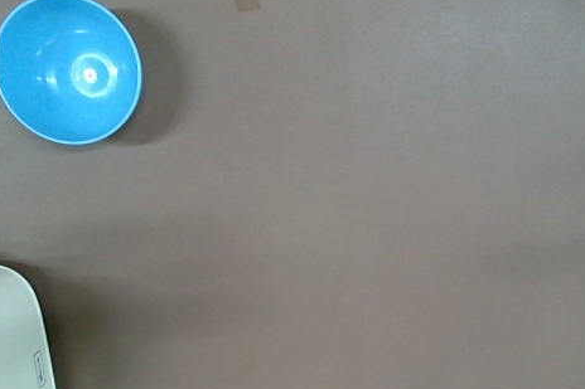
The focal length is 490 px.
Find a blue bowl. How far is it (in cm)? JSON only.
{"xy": [67, 66], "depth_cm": 48.8}
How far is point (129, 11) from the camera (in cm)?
49.0
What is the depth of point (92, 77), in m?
0.493
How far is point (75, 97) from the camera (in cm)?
49.5
